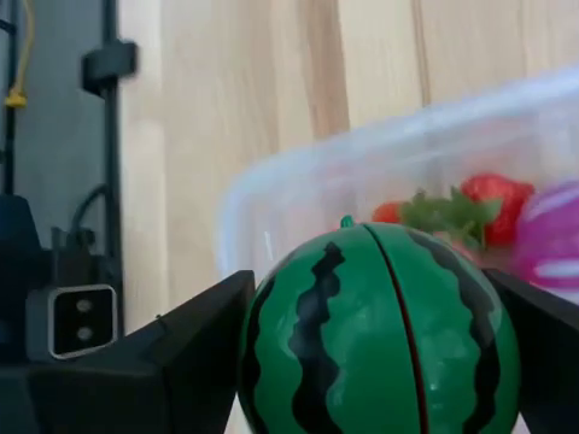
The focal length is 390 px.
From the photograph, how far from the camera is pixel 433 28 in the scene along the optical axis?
0.668 ft

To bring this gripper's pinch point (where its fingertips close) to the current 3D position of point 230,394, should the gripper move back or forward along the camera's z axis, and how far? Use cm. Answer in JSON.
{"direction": "back", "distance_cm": 2.2}

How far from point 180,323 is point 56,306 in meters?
0.223

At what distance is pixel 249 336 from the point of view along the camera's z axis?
7.6cm

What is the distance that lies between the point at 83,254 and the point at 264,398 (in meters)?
0.257

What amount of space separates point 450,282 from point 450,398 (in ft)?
0.064

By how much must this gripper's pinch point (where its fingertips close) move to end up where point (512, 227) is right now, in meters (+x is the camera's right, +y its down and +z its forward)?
(0.069, -0.015, 0.042)

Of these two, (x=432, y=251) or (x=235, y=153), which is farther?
(x=235, y=153)

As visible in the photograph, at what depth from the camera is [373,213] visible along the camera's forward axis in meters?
0.195

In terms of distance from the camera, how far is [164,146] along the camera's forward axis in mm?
290

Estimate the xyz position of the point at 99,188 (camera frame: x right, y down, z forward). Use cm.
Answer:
(-14.5, -2.2, 31.5)

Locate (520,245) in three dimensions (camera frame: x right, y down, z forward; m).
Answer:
(0.088, 0.011, 0.141)

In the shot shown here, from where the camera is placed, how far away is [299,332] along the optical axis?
0.067 meters

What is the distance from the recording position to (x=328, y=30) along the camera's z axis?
0.767 ft

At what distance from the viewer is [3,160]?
186.5cm

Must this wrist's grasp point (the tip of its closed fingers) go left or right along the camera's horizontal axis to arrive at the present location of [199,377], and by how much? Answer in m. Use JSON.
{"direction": "left", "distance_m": 0.037}

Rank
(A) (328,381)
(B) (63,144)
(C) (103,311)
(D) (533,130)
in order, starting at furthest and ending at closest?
(B) (63,144) > (C) (103,311) > (D) (533,130) > (A) (328,381)

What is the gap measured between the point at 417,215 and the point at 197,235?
6.01 inches

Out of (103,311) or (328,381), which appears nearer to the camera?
(328,381)

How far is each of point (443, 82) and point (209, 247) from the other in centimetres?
17.4

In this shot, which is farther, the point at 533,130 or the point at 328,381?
the point at 533,130

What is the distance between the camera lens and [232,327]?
85mm

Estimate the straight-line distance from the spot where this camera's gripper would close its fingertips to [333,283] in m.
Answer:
0.041

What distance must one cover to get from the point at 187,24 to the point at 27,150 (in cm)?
182.0

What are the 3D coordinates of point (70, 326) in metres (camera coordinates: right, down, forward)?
(-0.138, 0.069, 0.262)

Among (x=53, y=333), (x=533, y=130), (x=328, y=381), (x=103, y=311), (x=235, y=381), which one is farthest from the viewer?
(x=103, y=311)

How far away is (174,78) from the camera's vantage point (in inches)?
11.44
